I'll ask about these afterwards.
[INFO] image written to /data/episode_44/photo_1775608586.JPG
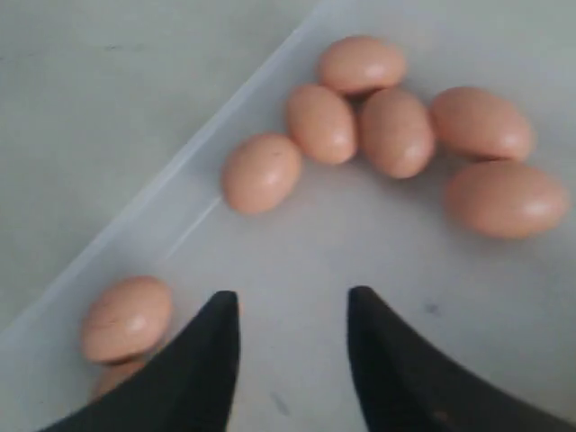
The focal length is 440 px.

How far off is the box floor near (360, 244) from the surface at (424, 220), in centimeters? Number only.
4.2

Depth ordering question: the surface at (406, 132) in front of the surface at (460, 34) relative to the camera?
yes

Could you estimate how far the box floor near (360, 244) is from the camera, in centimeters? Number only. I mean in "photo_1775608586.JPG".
27.6

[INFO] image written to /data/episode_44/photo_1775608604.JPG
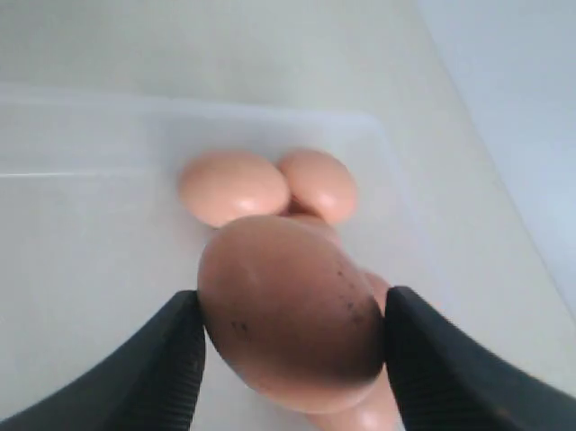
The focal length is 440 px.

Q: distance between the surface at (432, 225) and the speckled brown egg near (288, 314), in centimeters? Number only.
29.3

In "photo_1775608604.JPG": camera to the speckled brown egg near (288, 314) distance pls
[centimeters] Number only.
9.8

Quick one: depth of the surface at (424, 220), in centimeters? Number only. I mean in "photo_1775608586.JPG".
27.4

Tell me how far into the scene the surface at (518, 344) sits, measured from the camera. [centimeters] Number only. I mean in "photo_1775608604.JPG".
35.7

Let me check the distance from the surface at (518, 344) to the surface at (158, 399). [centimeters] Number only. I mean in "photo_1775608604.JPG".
35.2

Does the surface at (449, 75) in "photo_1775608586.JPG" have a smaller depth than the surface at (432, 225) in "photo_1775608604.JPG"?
yes

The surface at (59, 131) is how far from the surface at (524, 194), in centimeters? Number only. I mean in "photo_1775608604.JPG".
39.5

